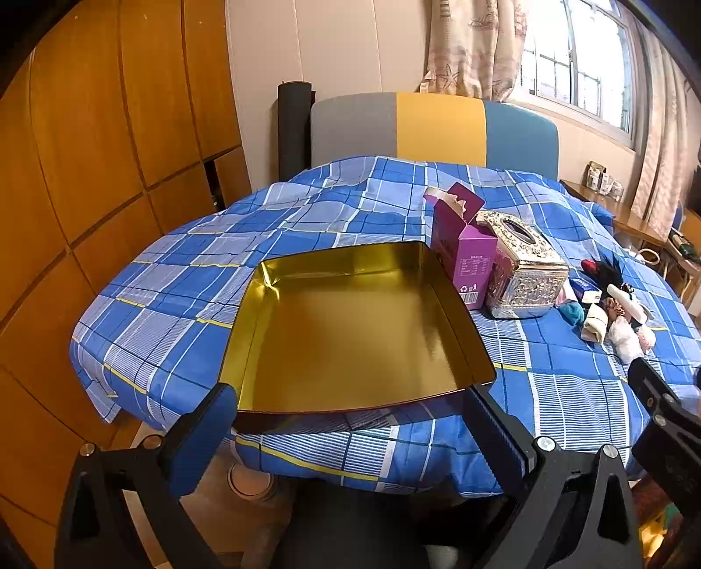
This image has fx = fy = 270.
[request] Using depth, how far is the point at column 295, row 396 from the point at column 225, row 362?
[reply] 3.4 inches.
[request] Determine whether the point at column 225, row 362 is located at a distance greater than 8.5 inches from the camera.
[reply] Yes.
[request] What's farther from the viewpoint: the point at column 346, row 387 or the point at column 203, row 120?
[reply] The point at column 203, row 120.
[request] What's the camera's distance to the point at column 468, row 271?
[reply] 12.7 inches.
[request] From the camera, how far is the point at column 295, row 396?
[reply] 11.4 inches.
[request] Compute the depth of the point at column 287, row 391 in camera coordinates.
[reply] 11.6 inches.
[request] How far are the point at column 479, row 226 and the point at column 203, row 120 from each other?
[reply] 51.8 inches.
